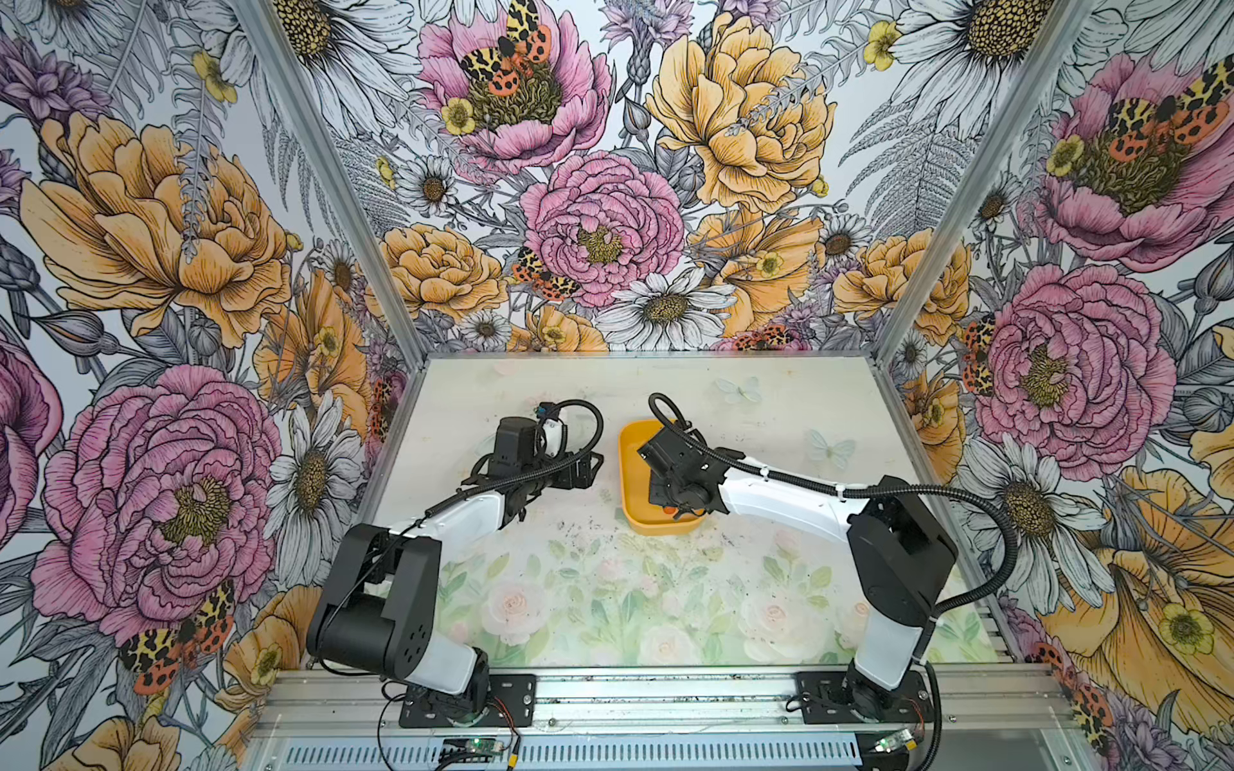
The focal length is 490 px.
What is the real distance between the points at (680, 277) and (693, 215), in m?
0.149
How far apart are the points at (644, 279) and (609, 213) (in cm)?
17.4
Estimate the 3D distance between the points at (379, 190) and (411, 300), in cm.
26.4
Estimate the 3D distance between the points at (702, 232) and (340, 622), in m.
0.900
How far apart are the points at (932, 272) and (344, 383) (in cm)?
125.3
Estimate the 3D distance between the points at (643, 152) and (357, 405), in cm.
76.5
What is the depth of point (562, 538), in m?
0.930
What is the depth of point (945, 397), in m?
1.044
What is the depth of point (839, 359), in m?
1.259
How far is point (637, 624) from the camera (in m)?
0.830
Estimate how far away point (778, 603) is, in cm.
85.1
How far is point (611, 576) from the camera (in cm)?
88.2
